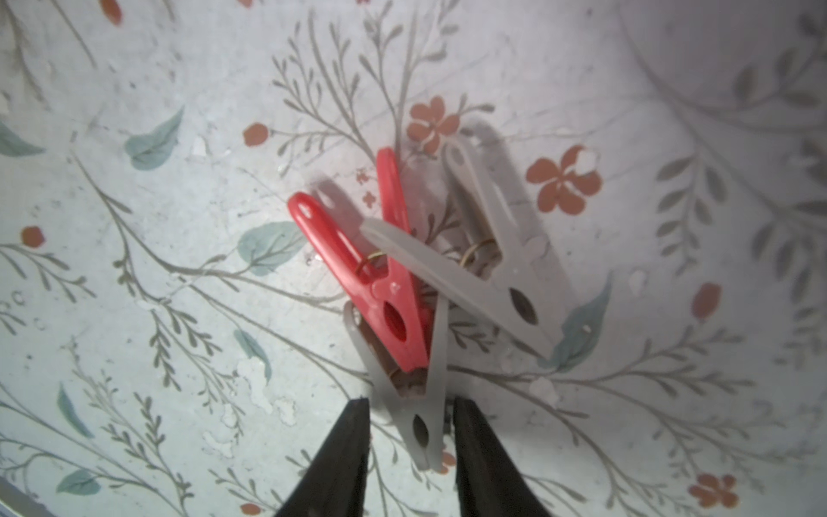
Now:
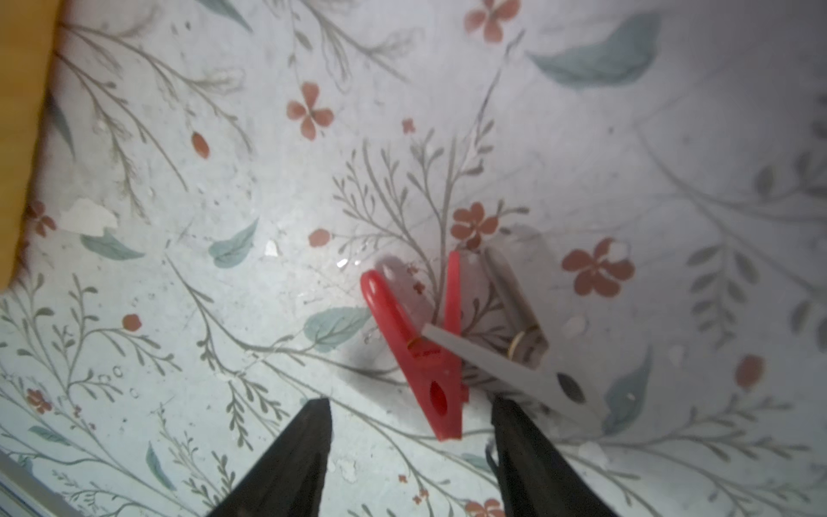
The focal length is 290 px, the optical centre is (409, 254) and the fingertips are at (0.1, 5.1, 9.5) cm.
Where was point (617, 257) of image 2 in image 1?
[585, 169]
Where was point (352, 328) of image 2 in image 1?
[293, 246]
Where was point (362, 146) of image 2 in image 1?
[307, 18]
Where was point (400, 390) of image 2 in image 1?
[345, 320]
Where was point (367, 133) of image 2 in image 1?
[314, 2]
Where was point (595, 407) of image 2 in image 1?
[549, 331]
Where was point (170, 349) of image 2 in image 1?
[81, 270]
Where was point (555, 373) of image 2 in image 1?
[508, 288]
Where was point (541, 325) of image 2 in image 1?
[497, 237]
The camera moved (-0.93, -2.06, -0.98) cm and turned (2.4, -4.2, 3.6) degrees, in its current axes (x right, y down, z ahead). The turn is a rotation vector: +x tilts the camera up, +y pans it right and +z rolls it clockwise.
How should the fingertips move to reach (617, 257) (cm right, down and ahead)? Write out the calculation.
Match in image 1: (585, 169)
Lens distortion: small
Corrected for the turn = (585, 169) rotated by (-2.4, 4.2, -3.6) degrees = (607, 166)
Disparity in y = 166 - 257 = -91 px
Pixels from centre = 166 - 254 = -88 px
Depth = (focal length * move down - pixels from centre * move ahead) / disparity = (290 * (-2.06) - (-88) * (-0.98)) / (-91) = (-597.4 - 86.24) / (-91) = -683.64 / (-91) = 7.5 cm
Right of the camera = (x - centre x) * depth / focal length = (617 - 409) * 7.5 / 290 = 5.4 cm
Down from the camera = (y - centre y) * depth / focal length = (257 - 254) * 7.5 / 290 = 0.1 cm
From the fingertips = (right, down, depth) - fingertips = (5.4, 0.1, 7.5) - (0.1, 5.1, 9.5) = (5.3, -5.0, -2.0) cm
Between the fingers? no
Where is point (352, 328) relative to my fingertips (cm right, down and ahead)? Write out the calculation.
Match in image 1: (293, 246)
Lens distortion: small, but non-square pixels can throw off triangulation
Depth by eye ~ 10.3 cm
Right of the camera ~ -2.0 cm
Down from the camera ~ 2.4 cm
From the fingertips = (right, down, depth) - fingertips = (-2.0, 2.4, 10.3) - (0.1, 5.1, 9.5) = (-2.1, -2.7, 0.8) cm
Between the fingers? no
